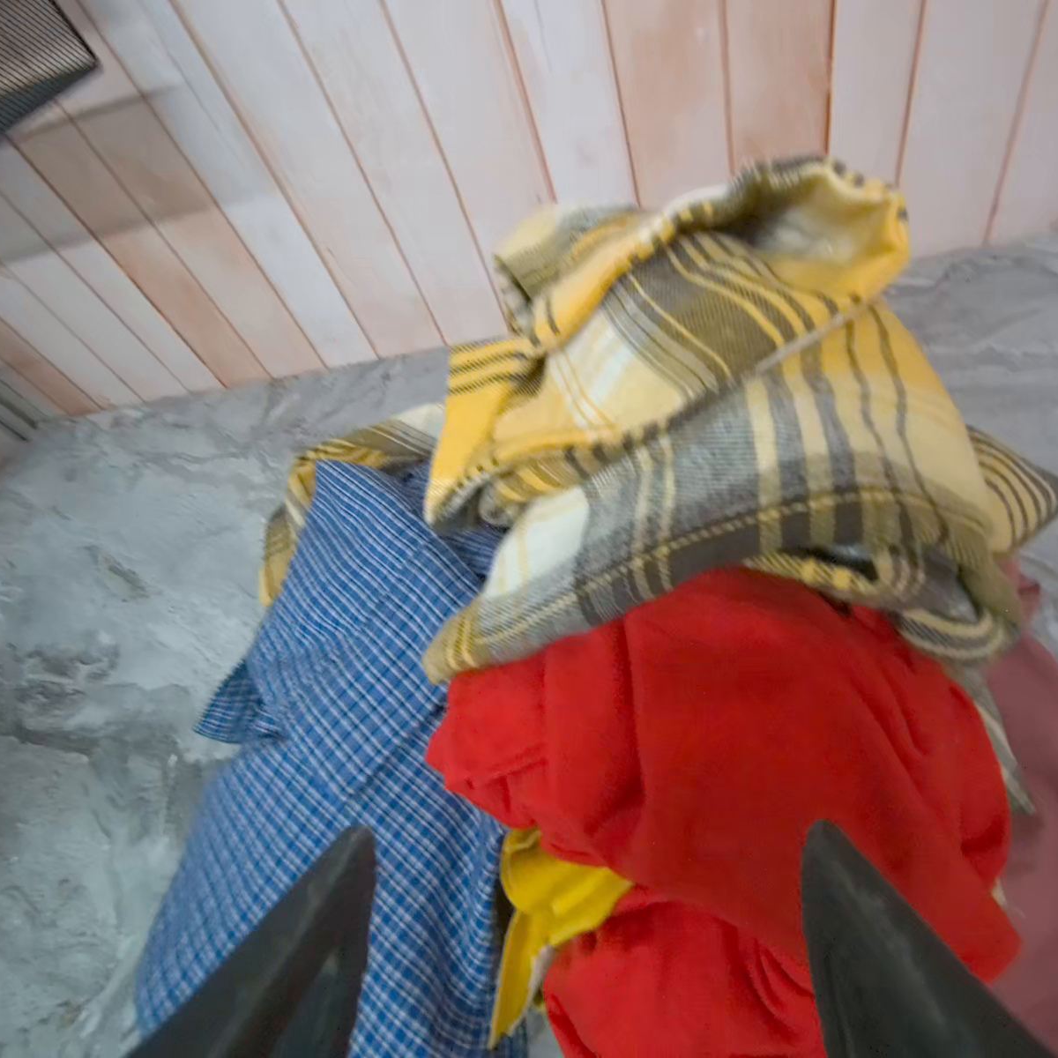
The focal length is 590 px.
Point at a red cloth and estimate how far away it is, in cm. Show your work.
Position in the image: (741, 714)
Opposite edges: (647, 604), (810, 994)
Span in the image = sqrt((810 - 647)^2 + (994 - 604)^2) = 423 px
True span ≈ 11.5 cm
Depth = focal length * true span / span in the image = 590 * 11.5 / 423 = 16.0 cm
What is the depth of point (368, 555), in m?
0.285
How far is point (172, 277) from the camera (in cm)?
55.9
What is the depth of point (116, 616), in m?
0.472
